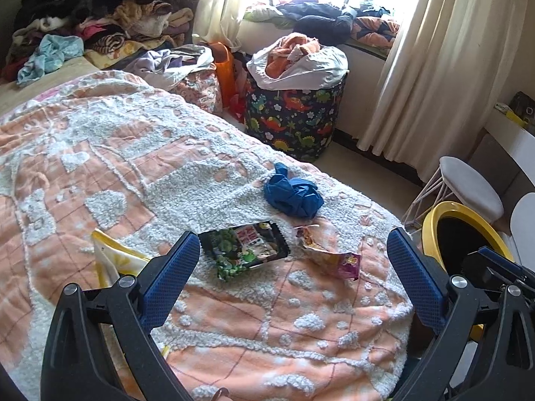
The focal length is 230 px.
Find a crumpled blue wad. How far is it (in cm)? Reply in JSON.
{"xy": [292, 195], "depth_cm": 26.5}
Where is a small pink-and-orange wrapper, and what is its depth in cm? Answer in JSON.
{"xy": [328, 257], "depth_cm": 21.2}
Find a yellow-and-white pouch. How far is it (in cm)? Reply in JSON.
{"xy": [111, 259], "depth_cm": 12.5}
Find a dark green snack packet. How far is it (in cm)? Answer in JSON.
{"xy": [244, 249], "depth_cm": 20.3}
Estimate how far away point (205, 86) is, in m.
1.197
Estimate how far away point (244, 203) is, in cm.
26.4
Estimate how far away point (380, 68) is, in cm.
115.5
